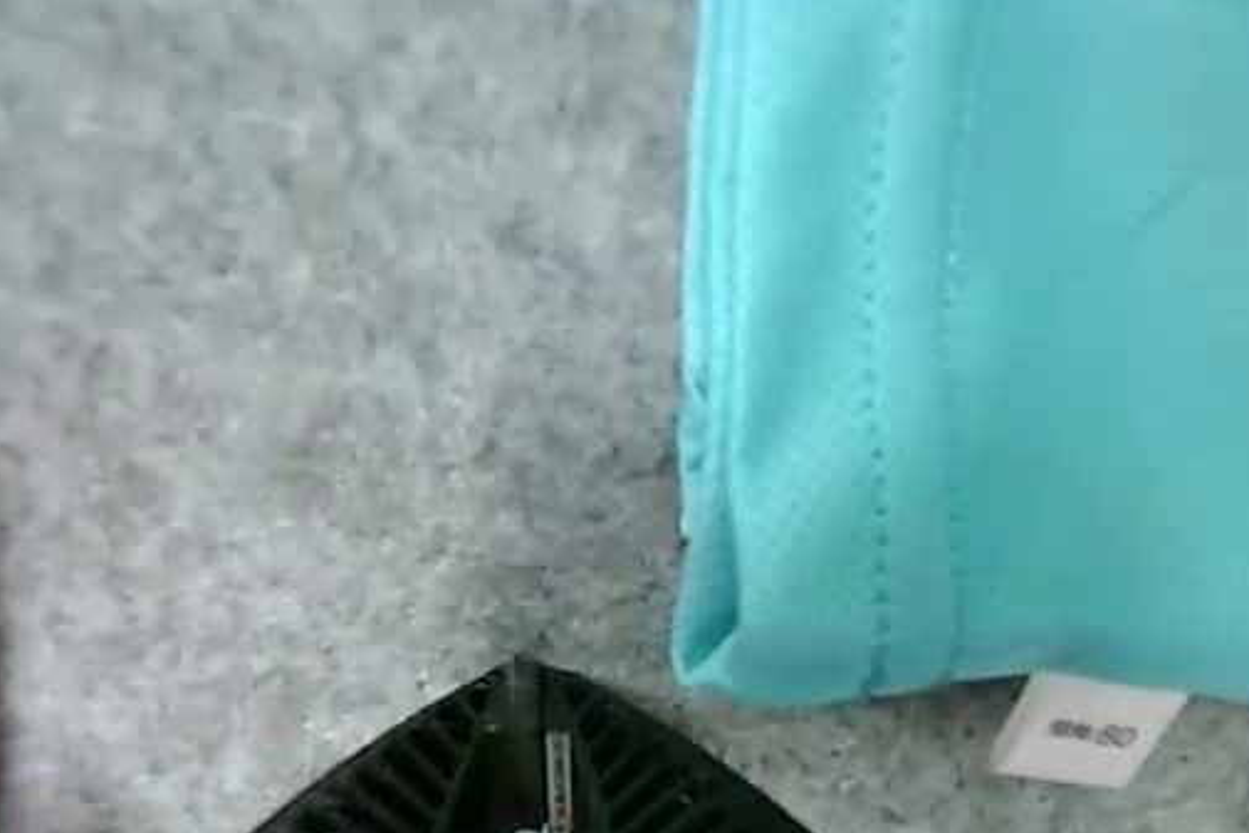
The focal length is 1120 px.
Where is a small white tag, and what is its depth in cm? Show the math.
Pixel: (1072, 730)
Edges: (1007, 721), (1156, 742)
Apparent size = sqrt((1156 - 1007)^2 + (742 - 721)^2) = 150 px
Actual size: about 1.7 cm
Depth = focal length * actual size / apparent size = 1120 * 1.7 / 150 = 12.7 cm
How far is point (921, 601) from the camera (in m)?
0.105
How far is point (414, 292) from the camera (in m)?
0.108
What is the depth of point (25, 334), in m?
0.110
